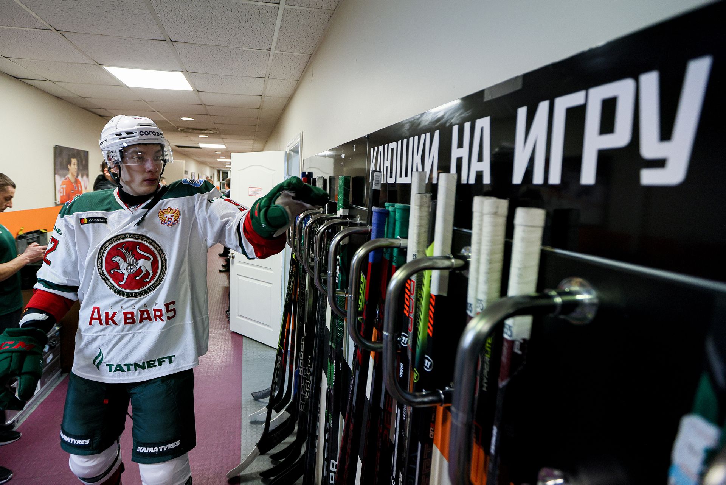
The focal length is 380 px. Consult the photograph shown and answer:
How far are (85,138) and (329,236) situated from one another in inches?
272

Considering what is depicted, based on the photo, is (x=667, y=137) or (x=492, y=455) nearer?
(x=667, y=137)

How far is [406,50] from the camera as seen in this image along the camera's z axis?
121 cm

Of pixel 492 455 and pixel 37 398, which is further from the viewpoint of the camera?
pixel 37 398

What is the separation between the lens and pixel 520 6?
688mm

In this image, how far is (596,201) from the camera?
44 centimetres

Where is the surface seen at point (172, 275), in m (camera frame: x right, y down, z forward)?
(-0.83, 0.14, 1.66)

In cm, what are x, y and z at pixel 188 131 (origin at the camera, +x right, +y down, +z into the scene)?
(-375, -239, 818)

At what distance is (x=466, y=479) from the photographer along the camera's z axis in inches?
17.5

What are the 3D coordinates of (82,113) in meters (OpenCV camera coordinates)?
(-4.58, -2.10, 6.20)

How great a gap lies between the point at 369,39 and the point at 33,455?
9.97ft

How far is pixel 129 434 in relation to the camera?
8.34ft

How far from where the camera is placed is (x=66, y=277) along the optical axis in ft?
5.44

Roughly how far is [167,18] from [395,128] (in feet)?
7.63

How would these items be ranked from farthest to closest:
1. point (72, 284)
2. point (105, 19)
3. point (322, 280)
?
point (105, 19) → point (72, 284) → point (322, 280)

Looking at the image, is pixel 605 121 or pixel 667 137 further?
pixel 605 121

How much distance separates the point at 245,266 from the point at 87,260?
2726 millimetres

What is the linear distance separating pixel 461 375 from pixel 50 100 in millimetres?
6835

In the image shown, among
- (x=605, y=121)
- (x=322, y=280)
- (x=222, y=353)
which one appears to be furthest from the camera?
(x=222, y=353)

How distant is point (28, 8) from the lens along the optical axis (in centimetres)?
244

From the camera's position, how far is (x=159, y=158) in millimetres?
1684

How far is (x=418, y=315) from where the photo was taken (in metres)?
0.69

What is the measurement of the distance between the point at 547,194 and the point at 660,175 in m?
0.15
